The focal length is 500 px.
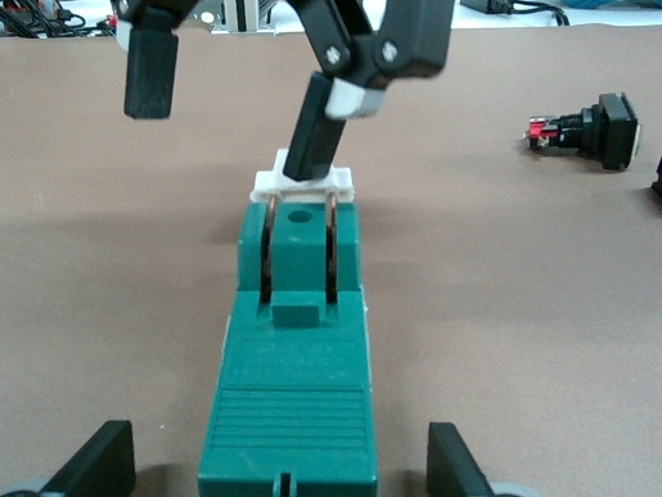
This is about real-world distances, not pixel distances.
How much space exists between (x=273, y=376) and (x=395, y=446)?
0.160 feet

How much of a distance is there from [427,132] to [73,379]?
0.290 m

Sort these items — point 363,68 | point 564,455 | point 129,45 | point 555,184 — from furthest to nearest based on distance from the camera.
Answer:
point 555,184
point 129,45
point 363,68
point 564,455

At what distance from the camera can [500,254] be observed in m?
0.246

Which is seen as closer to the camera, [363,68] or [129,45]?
[363,68]

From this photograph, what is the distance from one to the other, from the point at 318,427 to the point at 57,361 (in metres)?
0.117

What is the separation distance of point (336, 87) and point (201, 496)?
5.49 inches

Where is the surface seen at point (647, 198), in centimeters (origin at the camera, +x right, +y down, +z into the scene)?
(18.3, -2.9, 29.5)

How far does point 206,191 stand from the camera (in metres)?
0.298

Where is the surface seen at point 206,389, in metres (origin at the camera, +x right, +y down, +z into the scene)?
(-0.045, 0.051, 0.175)

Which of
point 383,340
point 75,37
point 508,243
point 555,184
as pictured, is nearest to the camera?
point 383,340

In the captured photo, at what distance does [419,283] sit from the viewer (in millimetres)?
227

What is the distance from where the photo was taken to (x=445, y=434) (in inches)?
5.43

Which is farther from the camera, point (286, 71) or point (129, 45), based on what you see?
point (286, 71)

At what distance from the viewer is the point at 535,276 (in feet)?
0.762

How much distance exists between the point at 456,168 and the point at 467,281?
0.119 m

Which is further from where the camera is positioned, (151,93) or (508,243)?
(508,243)

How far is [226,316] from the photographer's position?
20.7cm

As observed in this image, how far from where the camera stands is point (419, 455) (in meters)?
0.155

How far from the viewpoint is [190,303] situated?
213 mm

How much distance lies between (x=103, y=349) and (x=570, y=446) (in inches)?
6.66

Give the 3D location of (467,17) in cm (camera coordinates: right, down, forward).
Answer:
(20.3, -34.5, 75.9)

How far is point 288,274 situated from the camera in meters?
0.168
